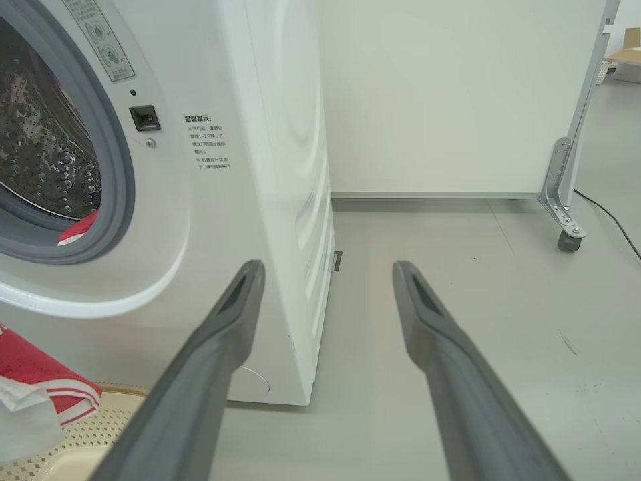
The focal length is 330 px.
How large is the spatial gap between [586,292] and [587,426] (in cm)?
32.0

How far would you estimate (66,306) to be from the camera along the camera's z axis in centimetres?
41.4

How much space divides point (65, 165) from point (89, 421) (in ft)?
1.549

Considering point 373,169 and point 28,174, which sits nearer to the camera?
point 28,174

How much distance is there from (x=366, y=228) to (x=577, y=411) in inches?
24.26

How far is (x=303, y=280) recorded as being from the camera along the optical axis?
1.494ft

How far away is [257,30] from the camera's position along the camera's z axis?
284mm

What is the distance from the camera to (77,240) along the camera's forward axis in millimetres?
361

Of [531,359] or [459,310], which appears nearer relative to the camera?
[531,359]

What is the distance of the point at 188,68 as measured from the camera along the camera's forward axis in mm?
242

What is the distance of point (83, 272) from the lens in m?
0.388

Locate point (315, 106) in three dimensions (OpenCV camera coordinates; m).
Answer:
(-0.010, -0.232, 0.585)

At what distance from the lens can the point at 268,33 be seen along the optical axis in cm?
31.4

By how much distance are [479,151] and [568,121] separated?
20.1 centimetres

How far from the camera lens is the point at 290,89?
0.398 m

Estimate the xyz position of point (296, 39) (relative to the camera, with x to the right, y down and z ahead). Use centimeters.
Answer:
(-3.2, -25.4, 43.1)

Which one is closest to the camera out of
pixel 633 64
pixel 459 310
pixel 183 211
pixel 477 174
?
pixel 183 211

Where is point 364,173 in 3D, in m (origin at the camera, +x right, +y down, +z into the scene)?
(0.119, -0.184, 0.917)

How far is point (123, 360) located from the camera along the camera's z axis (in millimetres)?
457

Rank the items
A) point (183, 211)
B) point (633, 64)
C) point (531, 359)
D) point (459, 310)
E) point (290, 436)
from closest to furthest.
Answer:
point (183, 211)
point (290, 436)
point (531, 359)
point (459, 310)
point (633, 64)

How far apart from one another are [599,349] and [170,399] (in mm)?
741

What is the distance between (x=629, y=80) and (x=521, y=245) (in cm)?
257.8

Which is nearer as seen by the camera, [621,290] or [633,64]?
[621,290]
